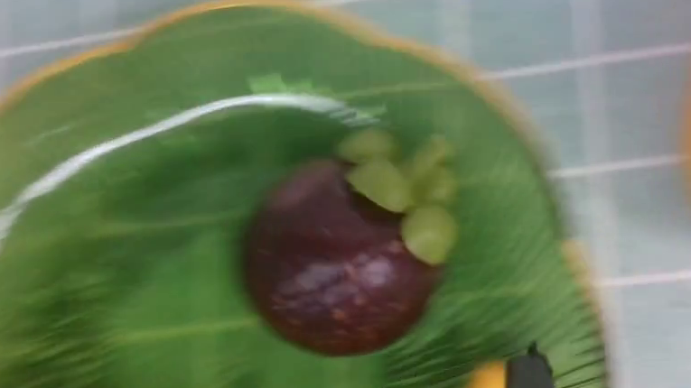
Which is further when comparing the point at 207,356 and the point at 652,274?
the point at 207,356

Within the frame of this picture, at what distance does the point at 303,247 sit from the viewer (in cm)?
24.9

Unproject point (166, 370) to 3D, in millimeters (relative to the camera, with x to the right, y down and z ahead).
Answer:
(-64, 64, 303)

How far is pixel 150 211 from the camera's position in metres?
0.312

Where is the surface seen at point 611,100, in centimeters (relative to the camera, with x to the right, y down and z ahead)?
(9.3, -3.3, 28.0)

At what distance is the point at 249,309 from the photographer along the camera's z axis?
300 millimetres

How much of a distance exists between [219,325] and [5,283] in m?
0.080

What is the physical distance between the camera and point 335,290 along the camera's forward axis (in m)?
0.247

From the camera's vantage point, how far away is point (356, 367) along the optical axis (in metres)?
0.283

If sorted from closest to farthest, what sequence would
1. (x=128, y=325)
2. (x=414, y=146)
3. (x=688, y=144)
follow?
(x=688, y=144), (x=414, y=146), (x=128, y=325)

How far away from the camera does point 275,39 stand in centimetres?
27.3

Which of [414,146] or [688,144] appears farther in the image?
[414,146]

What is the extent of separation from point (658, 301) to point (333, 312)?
106mm

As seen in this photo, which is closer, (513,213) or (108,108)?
(513,213)

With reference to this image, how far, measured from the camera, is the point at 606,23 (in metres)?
0.287

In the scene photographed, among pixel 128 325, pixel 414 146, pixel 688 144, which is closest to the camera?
pixel 688 144

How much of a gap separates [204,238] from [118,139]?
0.046 m

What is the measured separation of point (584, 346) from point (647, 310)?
4.3 cm

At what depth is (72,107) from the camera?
0.295 m

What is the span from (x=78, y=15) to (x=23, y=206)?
84mm

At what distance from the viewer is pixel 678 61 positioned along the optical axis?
0.276 m

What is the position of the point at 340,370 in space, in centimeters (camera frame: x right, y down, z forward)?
(-0.2, 6.1, 28.4)

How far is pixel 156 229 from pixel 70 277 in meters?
0.036
